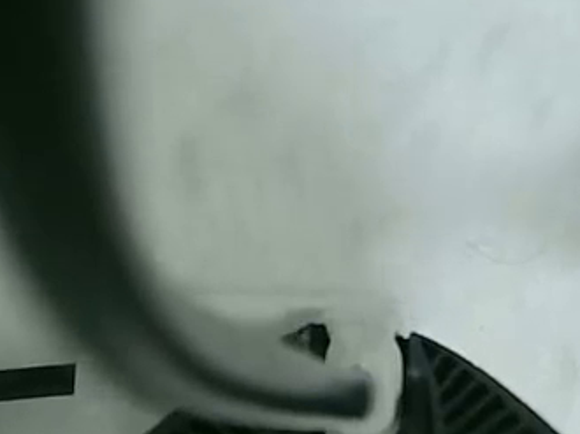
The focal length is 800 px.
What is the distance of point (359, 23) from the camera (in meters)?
0.160

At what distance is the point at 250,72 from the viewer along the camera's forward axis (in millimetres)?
159

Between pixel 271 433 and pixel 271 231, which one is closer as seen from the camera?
pixel 271 433

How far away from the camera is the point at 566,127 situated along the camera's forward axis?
157 millimetres

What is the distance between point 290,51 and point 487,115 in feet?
0.136

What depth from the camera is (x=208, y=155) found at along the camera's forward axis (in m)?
0.158

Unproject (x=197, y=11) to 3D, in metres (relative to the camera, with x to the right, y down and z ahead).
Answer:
(-0.018, -0.041, 0.160)

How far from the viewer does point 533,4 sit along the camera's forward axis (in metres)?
0.160

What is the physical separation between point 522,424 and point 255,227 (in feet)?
0.229

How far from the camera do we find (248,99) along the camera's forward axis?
159 millimetres

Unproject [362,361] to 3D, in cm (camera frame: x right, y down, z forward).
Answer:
(1.1, 2.2, 12.0)

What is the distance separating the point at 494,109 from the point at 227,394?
83 mm

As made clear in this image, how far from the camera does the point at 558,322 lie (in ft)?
0.504

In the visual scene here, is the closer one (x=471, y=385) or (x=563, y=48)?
(x=471, y=385)

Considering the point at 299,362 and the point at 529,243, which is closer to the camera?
the point at 299,362

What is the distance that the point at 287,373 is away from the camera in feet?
0.374

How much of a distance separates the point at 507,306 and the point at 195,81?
0.248ft
